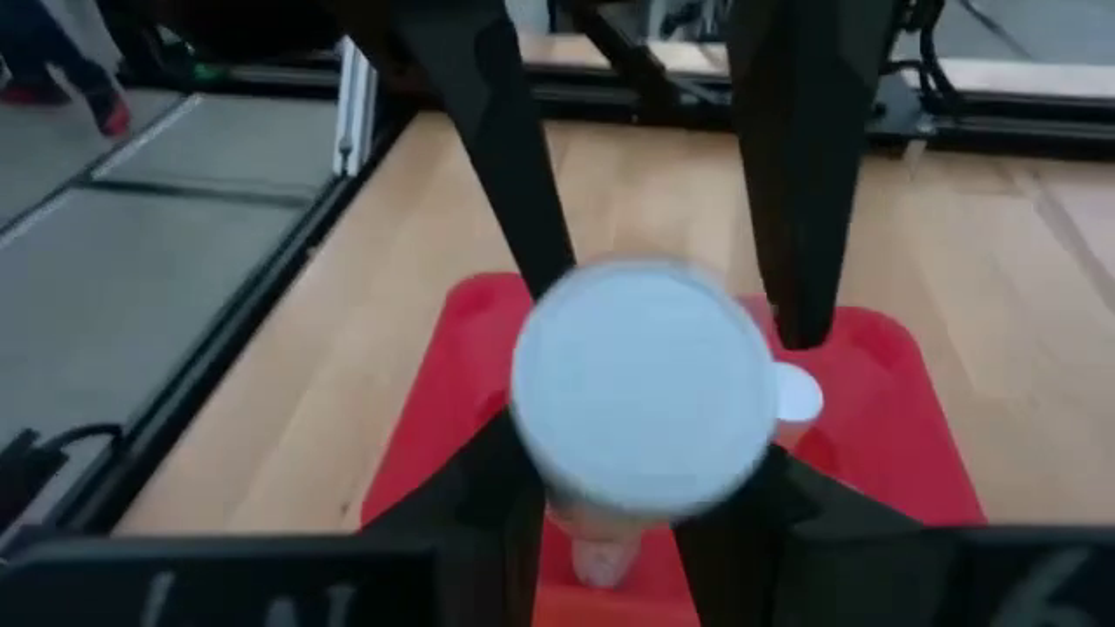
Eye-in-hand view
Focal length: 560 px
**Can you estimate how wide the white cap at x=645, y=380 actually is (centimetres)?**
Approximately 2.6 cm.

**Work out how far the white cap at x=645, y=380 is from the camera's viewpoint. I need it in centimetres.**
Its depth is about 5.4 cm.

